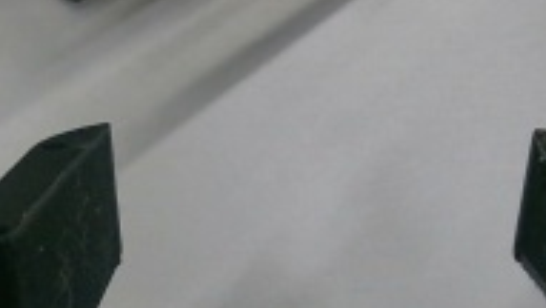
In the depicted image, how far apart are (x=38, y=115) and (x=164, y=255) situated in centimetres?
5.5

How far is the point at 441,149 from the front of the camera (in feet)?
0.53

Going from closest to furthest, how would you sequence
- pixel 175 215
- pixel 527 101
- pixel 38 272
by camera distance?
pixel 38 272 → pixel 175 215 → pixel 527 101

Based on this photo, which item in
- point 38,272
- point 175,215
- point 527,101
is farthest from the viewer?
point 527,101

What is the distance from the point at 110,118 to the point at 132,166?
1.8 centimetres

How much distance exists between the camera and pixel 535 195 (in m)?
0.10

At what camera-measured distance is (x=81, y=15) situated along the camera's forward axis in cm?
18.8

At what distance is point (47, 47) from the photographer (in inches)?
7.12

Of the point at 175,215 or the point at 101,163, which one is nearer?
the point at 101,163

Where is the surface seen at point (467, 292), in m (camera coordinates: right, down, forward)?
(0.044, 0.032, 0.139)

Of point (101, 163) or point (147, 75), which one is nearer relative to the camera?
point (101, 163)

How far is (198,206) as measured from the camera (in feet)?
0.49

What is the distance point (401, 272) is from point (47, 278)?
0.292 feet

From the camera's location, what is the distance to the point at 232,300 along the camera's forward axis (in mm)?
137

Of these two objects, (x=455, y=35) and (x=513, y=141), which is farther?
(x=455, y=35)

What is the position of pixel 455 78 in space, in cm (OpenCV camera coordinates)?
(5.2, -2.1, 17.7)

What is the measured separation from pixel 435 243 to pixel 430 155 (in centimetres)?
2.6

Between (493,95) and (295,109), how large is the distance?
56mm

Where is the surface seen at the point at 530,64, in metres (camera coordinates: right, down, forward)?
(0.075, -0.026, 0.181)

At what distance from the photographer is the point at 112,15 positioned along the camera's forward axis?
0.19m

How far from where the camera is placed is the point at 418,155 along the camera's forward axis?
16.1cm

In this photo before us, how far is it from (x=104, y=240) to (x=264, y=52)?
0.327 ft

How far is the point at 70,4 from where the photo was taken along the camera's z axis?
191 mm
